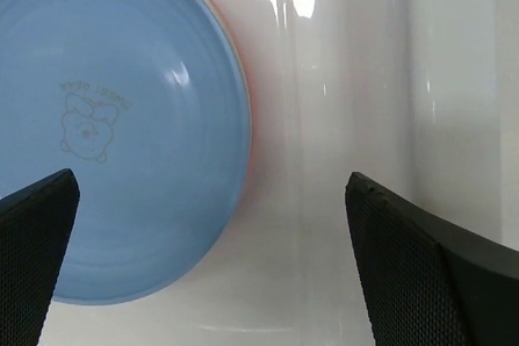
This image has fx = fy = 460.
how far is the blue plate seen at (70, 50) in front of gripper along the direction its pointing
Options: 0.066 m | 0.165 m | 0.260 m | 0.104 m
=> 0.104 m
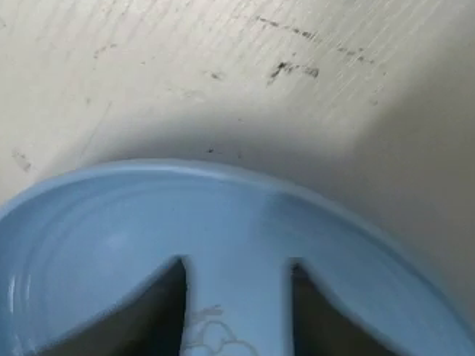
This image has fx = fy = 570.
how far is the blue plate seen at (73, 246) in front of gripper along the direction its pointing
Options: 0.079 m | 0.036 m | 0.171 m
=> 0.036 m
